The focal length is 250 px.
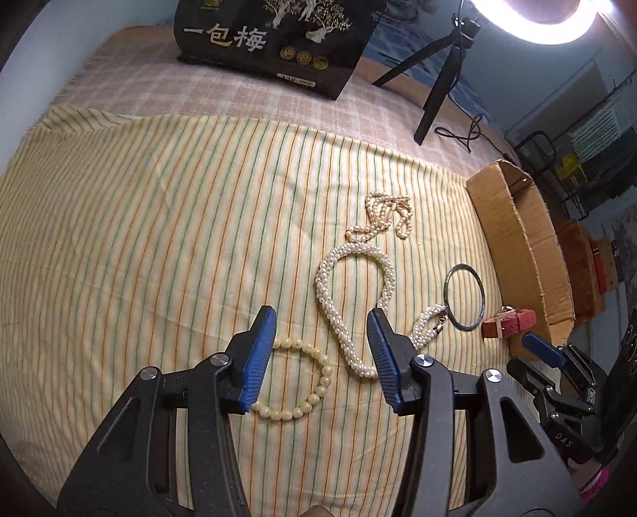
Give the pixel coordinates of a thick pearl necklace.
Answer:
[350, 286]

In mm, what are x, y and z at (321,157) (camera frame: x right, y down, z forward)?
(2, -86, 213)

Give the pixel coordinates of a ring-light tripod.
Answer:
[436,89]

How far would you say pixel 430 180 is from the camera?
254mm

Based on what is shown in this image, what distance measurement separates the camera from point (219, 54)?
0.665ft

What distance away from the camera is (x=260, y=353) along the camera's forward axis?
0.09 m

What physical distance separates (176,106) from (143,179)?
0.09m

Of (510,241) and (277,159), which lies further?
(510,241)

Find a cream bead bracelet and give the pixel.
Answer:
[315, 393]

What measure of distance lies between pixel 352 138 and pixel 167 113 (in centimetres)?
18.9

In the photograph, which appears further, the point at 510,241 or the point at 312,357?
the point at 510,241

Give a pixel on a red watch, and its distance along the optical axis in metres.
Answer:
(507,322), 0.181 metres

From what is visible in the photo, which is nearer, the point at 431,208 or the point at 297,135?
the point at 297,135

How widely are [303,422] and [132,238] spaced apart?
0.17 meters

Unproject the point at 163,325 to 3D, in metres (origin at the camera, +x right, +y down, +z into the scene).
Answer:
(-0.098, 0.047, 0.127)

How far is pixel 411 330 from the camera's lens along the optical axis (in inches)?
7.26

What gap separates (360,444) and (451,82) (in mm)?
401

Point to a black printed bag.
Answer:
(278,35)

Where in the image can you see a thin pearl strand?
(387,211)

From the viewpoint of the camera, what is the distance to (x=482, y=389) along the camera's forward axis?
0.06 metres

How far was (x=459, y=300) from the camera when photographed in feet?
0.70

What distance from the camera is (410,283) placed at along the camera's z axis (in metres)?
0.20

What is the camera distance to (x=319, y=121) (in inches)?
9.19
